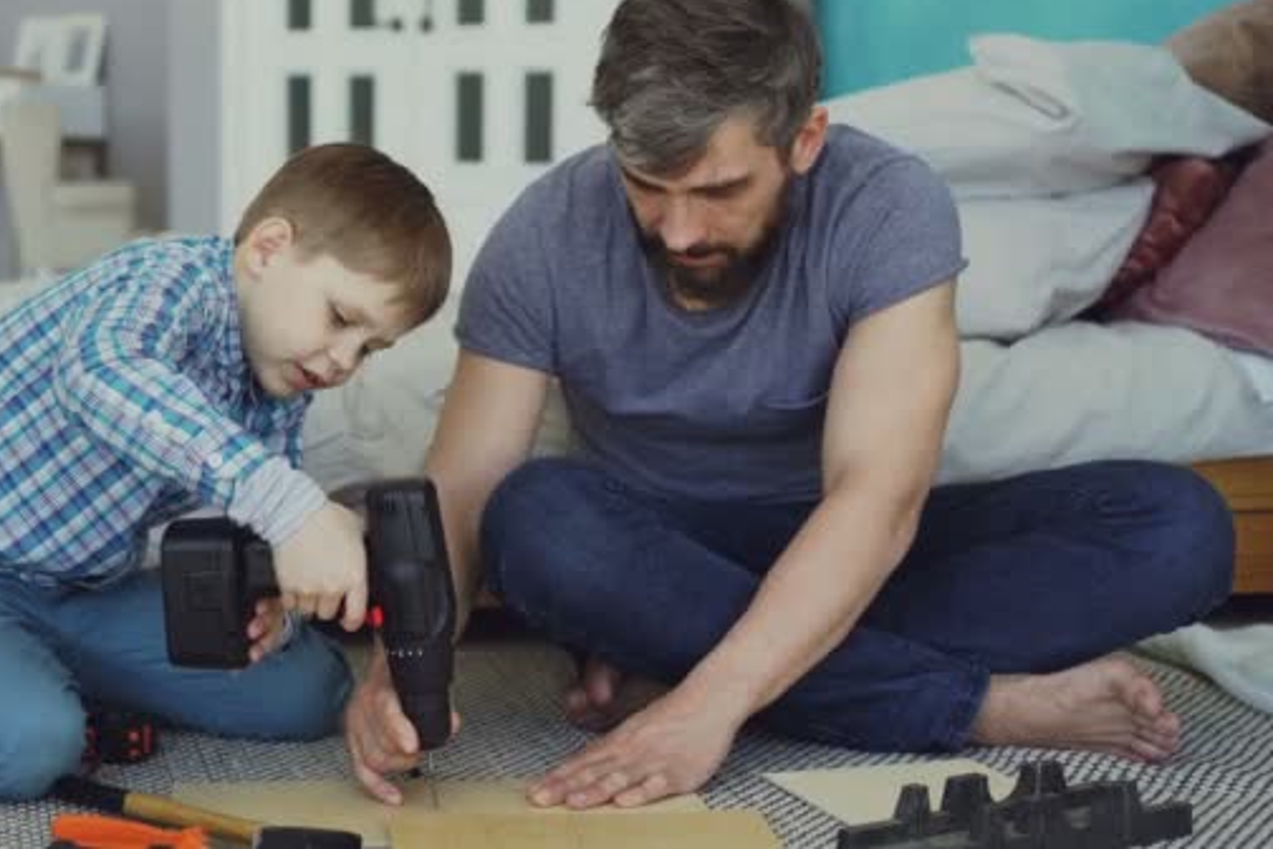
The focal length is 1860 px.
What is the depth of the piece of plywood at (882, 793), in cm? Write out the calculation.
Opposite edges: (784, 792), (1012, 775)
Real size ~ 18.3 cm
Size in pixels = sqrt((1012 - 784)**2 + (792 - 775)**2) = 229 px
Distance = focal length * real size / size in pixels = 1860 * 18.3 / 229 = 148.6 cm
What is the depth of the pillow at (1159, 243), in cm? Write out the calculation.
Opposite edges: (1191, 157), (1102, 319)
Real size ~ 22.2 cm
Size in pixels = sqrt((1191 - 1102)**2 + (319 - 157)**2) = 185 px
Distance = focal length * real size / size in pixels = 1860 * 22.2 / 185 = 223.2 cm
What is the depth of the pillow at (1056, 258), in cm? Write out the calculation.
Opposite edges: (958, 204), (1151, 204)
Real size ~ 22.1 cm
Size in pixels = 1151 - 958 = 193 px
Distance = focal length * real size / size in pixels = 1860 * 22.1 / 193 = 213.0 cm
